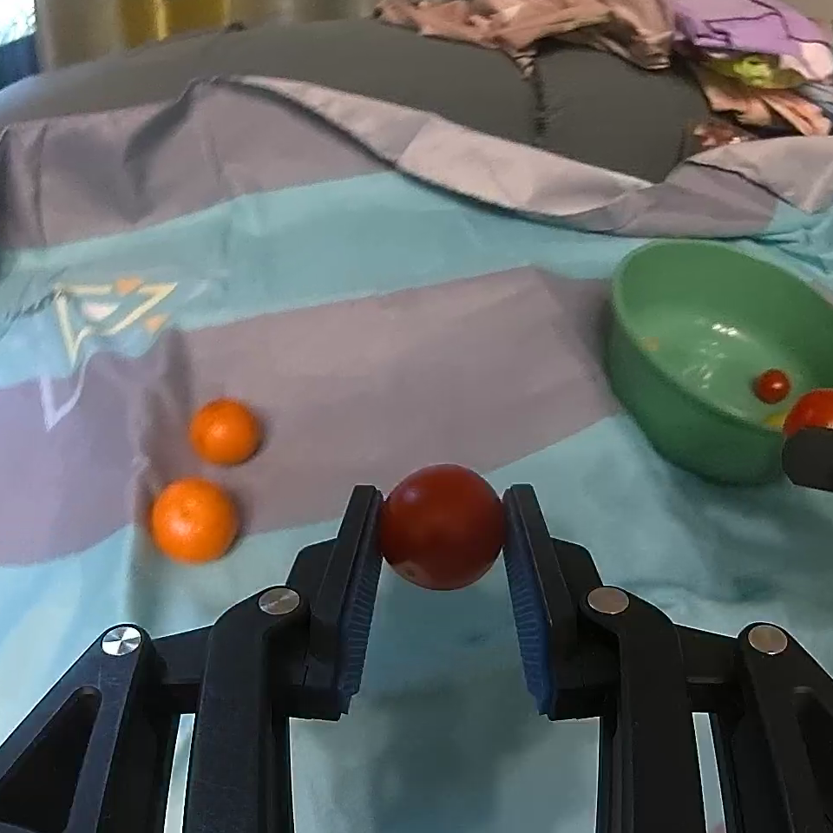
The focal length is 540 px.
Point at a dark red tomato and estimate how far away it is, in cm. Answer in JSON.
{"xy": [442, 525], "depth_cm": 10.5}
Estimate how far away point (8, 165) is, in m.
0.41
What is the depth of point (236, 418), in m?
0.30
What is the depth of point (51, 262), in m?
0.47
